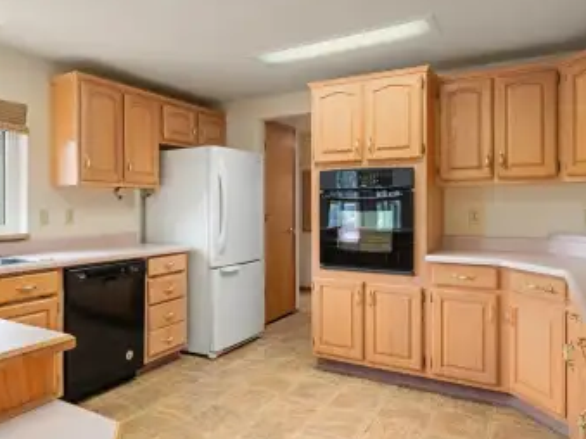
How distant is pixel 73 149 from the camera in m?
3.15

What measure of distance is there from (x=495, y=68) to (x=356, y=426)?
2.59 metres

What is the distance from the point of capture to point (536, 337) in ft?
8.29

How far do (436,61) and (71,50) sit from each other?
2658 mm

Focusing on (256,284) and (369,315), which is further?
(256,284)

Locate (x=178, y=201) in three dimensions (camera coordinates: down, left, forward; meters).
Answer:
(-0.16, 0.98, 3.78)

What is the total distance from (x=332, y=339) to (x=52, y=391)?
241cm

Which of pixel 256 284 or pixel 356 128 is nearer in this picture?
pixel 356 128

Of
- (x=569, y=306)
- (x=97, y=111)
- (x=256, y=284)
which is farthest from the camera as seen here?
(x=256, y=284)

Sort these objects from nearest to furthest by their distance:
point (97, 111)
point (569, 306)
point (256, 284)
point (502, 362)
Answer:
point (569, 306) → point (502, 362) → point (97, 111) → point (256, 284)

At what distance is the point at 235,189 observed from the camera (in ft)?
12.4

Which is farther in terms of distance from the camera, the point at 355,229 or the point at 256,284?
the point at 256,284

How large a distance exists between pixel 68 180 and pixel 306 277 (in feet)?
13.6

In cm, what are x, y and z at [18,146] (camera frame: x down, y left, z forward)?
(-53, 196, 312)

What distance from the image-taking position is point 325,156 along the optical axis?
3304mm

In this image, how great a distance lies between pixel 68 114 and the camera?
3168 millimetres

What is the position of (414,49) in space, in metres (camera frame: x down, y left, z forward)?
(-1.20, -0.85, 3.11)

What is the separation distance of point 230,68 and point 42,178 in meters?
1.64

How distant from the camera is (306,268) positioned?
6.71 meters

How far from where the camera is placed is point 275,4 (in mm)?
2402

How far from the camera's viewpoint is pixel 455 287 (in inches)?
114

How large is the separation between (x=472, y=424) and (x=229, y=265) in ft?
6.90

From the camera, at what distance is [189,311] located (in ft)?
12.2
